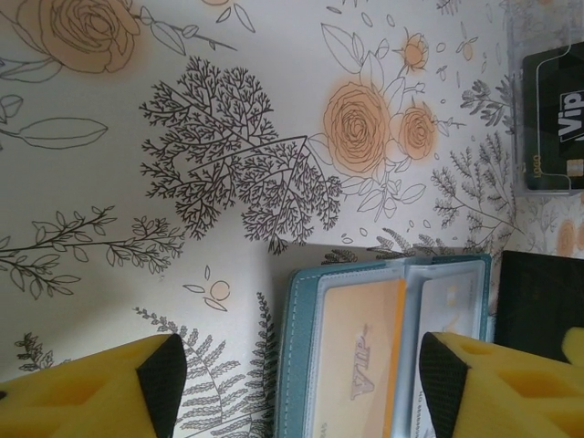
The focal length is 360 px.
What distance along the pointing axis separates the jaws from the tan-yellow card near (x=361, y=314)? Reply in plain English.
It's 0.049 meters.

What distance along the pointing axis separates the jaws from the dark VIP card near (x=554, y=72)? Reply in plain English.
It's 0.171 meters.

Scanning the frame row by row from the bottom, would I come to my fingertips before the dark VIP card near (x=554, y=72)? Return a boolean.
True.

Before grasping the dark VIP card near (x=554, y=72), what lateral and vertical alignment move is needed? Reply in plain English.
0.161 meters to the right and 0.058 meters up, then it's aligned.

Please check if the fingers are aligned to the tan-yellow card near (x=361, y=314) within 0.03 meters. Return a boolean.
False

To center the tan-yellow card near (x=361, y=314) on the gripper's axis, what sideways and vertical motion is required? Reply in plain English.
To line the gripper up with the tan-yellow card near (x=361, y=314) in its own frame, it should move 0.026 meters to the right and 0.030 meters down.

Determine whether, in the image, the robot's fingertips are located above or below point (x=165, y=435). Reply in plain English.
In the image, the robot's fingertips are above point (x=165, y=435).

